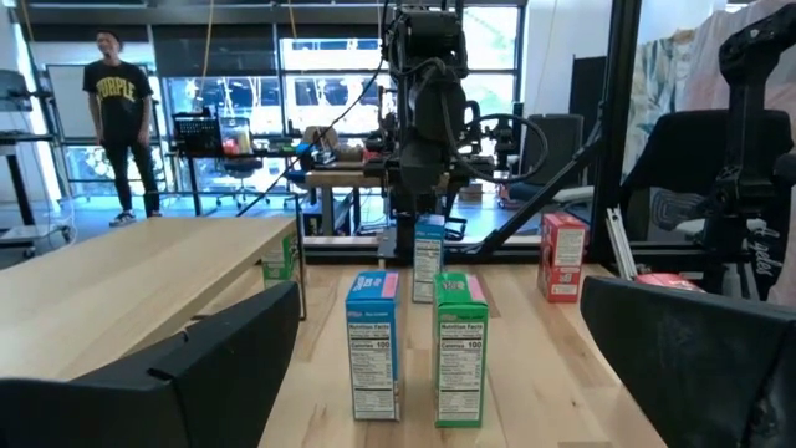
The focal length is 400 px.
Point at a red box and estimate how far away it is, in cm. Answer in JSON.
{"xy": [556, 280], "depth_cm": 61.9}
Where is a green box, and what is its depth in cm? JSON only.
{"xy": [460, 309], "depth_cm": 34.4}
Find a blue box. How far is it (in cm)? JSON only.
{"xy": [374, 299], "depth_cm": 35.6}
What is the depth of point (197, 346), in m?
0.07
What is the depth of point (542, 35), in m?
4.16
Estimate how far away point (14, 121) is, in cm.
405.2
